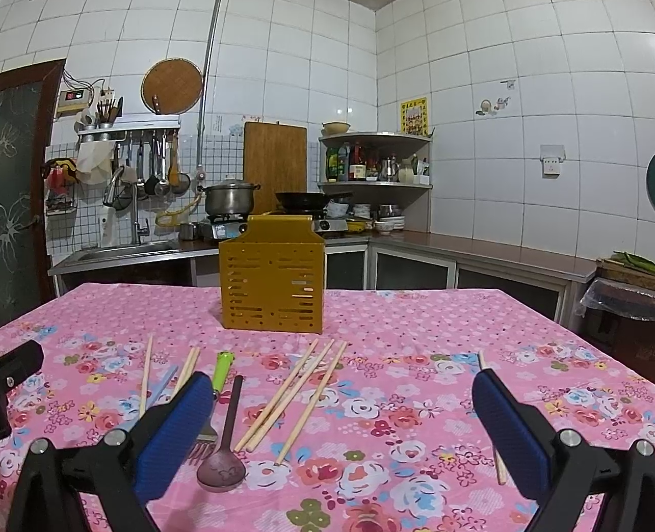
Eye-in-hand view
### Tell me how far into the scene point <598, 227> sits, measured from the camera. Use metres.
~1.087 metres

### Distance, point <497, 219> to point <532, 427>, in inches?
~70.9 inches

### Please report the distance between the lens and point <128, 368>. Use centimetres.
~31.1 centimetres

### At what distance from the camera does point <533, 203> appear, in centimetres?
~138.2 centimetres

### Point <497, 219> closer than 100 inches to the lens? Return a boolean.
true

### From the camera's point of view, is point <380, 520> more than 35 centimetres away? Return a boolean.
false

